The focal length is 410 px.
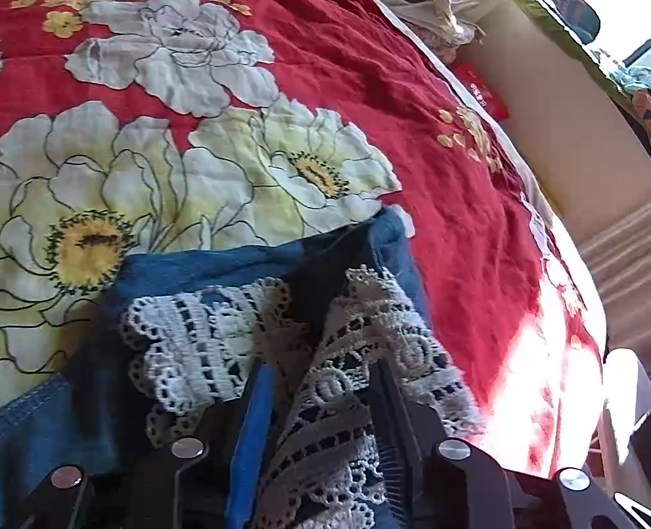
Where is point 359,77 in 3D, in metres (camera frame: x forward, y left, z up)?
(0.364, -0.034, 0.181)

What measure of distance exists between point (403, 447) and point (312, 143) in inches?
9.06

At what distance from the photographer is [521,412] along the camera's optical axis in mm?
248

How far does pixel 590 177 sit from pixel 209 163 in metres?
1.630

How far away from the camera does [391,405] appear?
0.321ft

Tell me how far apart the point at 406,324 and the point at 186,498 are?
89 millimetres

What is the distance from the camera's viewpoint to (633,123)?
1.174 m

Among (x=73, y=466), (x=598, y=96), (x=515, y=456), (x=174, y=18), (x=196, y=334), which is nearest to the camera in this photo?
(x=73, y=466)

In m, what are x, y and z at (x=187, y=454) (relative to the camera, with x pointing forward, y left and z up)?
(0.075, 0.029, -0.040)

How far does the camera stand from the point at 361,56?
372 millimetres

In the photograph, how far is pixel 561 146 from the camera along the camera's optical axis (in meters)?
1.423

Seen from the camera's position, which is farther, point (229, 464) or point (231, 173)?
point (231, 173)

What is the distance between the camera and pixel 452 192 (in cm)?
33.0

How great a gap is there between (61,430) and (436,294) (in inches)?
8.80

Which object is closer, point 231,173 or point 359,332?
point 359,332

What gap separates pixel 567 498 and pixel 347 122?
30.3 centimetres

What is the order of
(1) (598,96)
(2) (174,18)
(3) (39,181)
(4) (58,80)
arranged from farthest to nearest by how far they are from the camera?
(1) (598,96), (2) (174,18), (4) (58,80), (3) (39,181)

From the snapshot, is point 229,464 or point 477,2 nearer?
point 229,464

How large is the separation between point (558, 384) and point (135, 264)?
0.322 m

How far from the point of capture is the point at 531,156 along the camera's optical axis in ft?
5.018

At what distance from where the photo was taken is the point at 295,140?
0.265 metres

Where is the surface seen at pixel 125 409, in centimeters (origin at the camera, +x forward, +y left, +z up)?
(11.4, 6.5, -4.7)

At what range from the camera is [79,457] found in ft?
0.322
